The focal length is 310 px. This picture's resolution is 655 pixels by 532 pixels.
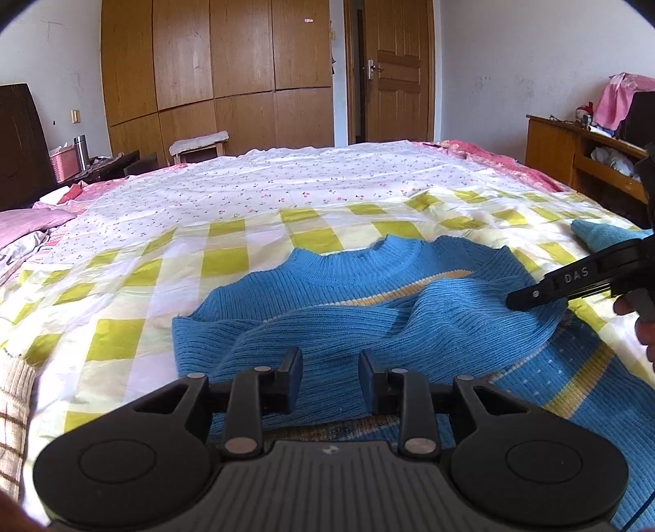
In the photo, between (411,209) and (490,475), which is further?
(411,209)

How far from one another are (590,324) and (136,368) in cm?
42.8

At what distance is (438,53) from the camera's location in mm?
2302

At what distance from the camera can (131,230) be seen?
51.4cm

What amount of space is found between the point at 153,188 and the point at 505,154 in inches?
94.56

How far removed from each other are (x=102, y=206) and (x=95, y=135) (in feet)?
4.80

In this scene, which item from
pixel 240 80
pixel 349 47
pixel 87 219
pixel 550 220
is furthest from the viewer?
pixel 349 47

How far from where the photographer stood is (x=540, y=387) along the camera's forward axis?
183 mm

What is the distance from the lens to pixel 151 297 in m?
0.29

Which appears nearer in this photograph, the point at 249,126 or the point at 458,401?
the point at 458,401

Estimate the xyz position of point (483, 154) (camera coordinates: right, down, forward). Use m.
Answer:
(0.603, -0.511, 1.018)

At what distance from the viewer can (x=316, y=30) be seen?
1615mm

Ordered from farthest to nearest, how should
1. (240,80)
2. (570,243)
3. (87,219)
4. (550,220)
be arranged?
(240,80) → (87,219) → (550,220) → (570,243)

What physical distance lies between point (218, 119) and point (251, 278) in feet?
6.67

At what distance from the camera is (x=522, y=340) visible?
0.20 m

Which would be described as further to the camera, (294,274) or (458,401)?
(294,274)

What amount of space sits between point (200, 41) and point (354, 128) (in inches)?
63.97

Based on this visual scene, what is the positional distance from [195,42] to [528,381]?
7.844 ft

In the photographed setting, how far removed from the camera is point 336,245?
365mm

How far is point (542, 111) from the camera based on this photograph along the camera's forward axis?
1.49 metres

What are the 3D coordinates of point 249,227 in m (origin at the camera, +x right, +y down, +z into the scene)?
(-0.121, -0.086, 0.442)

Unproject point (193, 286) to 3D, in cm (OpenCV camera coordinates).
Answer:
(-14.8, 0.2, 30.8)

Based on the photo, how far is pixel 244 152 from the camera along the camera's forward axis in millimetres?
1986
